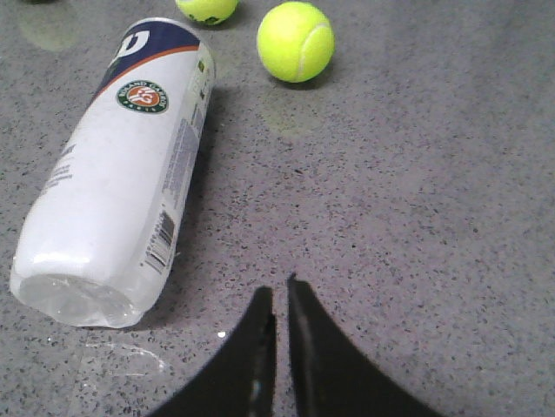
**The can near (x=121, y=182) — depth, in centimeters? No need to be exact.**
approximately 21 centimeters

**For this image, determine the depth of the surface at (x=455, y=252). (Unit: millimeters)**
approximately 279 millimeters

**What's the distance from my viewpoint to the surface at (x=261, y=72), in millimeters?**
approximately 407 millimeters

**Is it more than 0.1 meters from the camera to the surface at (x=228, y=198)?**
yes

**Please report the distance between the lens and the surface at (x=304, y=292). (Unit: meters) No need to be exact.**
approximately 0.11 meters

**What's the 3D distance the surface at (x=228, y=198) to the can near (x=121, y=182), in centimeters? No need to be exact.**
approximately 10 centimeters

